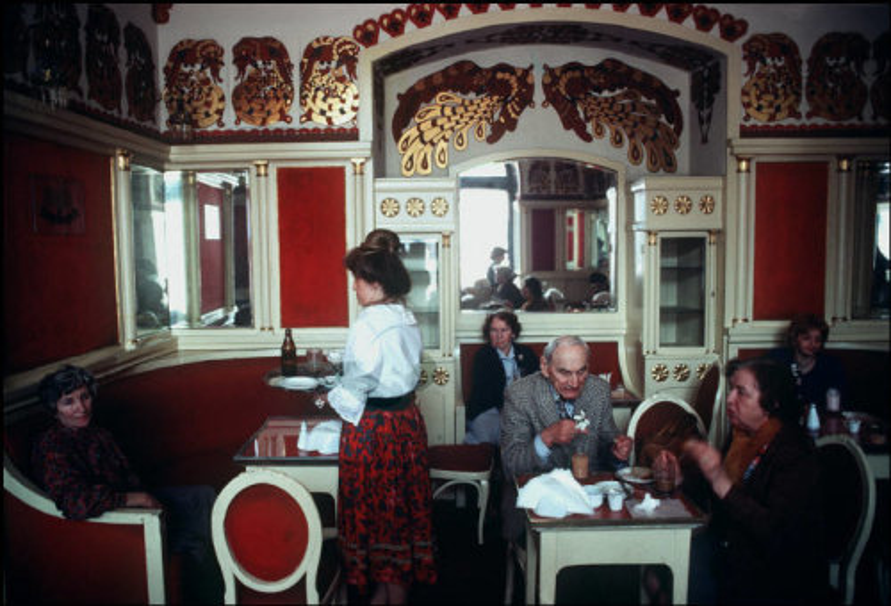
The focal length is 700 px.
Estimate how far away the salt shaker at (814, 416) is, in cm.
228.2
